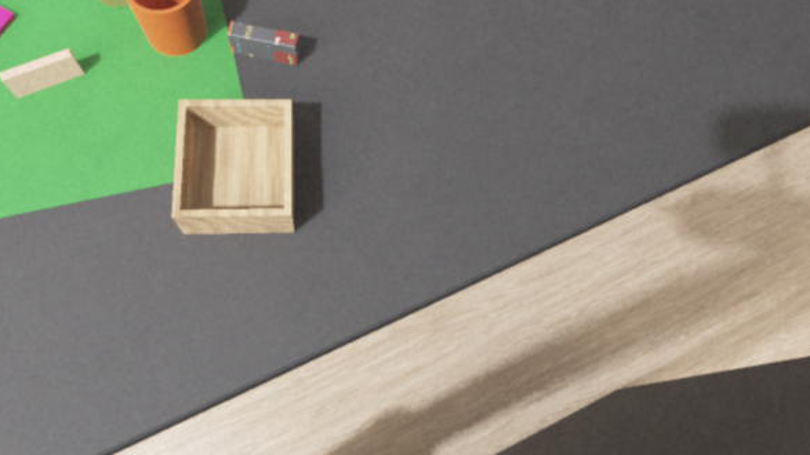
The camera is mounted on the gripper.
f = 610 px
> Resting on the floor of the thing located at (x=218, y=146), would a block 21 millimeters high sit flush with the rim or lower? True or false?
true
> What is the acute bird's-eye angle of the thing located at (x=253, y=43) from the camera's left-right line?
about 9°
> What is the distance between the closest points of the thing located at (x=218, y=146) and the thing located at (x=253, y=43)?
about 53 millimeters
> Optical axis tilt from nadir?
about 20°
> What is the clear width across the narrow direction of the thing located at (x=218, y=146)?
about 70 millimeters
